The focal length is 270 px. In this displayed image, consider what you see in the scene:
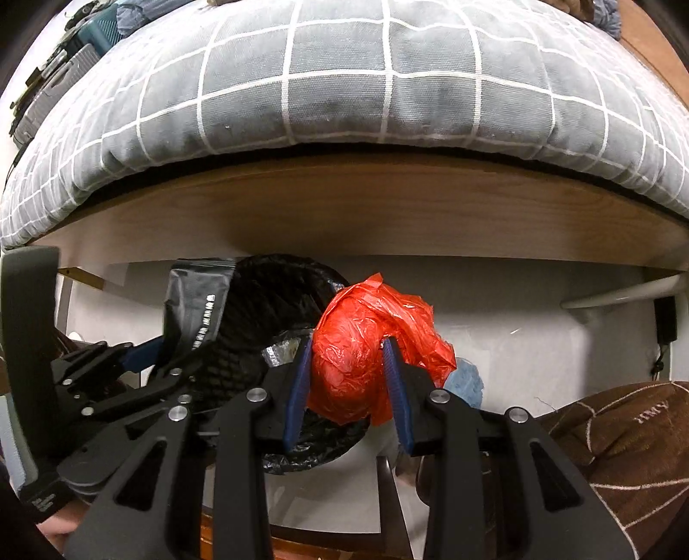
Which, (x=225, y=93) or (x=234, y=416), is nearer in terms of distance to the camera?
(x=234, y=416)

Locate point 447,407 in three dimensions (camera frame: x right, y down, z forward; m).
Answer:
(0.028, 0.037, 0.068)

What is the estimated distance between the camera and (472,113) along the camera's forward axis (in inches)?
4.10

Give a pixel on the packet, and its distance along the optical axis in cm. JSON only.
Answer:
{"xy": [196, 297], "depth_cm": 18.1}

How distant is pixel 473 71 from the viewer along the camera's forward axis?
91 mm

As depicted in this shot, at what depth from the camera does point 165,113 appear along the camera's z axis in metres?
0.10

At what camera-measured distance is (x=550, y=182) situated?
15.6cm

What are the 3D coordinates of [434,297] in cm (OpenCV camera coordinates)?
(18.2, 3.5, 55.9)

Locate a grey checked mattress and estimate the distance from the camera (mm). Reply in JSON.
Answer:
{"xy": [345, 78], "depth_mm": 99}

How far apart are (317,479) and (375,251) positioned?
526 mm

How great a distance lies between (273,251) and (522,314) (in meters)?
0.56

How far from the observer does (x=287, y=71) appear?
0.10 meters

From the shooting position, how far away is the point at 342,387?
10.5cm

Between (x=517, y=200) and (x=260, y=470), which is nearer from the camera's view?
(x=260, y=470)

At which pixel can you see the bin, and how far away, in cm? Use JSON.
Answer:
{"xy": [276, 302], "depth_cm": 41.9}

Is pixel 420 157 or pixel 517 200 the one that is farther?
pixel 517 200

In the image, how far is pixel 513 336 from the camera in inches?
20.46

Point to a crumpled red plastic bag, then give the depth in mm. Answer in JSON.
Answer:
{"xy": [365, 345], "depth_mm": 115}

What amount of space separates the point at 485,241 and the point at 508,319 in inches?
14.18

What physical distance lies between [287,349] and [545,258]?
0.48 meters

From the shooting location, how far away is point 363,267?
1.927ft
